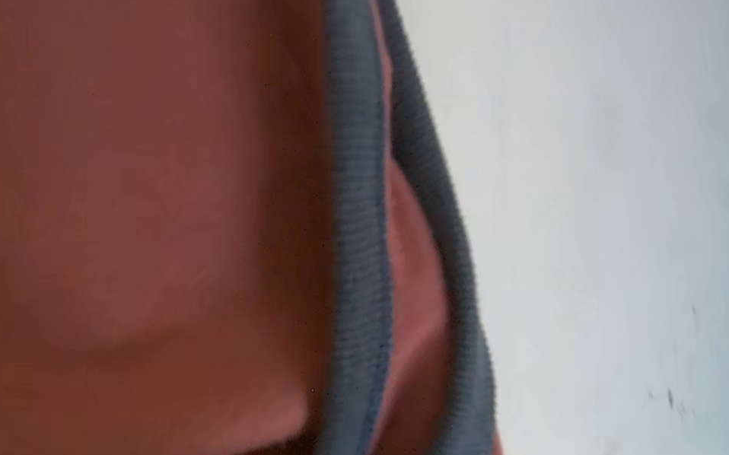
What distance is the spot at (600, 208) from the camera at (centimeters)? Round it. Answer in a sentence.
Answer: The spot at (600, 208) sits 17cm from the camera.
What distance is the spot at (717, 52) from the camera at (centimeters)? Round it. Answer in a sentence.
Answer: The spot at (717, 52) sits 24cm from the camera.
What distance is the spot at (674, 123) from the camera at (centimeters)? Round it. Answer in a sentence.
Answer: The spot at (674, 123) sits 21cm from the camera.
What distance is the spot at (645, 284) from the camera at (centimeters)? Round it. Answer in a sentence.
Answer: The spot at (645, 284) sits 19cm from the camera.
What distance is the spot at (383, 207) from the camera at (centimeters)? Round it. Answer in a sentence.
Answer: The spot at (383, 207) sits 10cm from the camera.
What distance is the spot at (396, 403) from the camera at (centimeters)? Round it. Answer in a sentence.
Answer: The spot at (396, 403) sits 10cm from the camera.
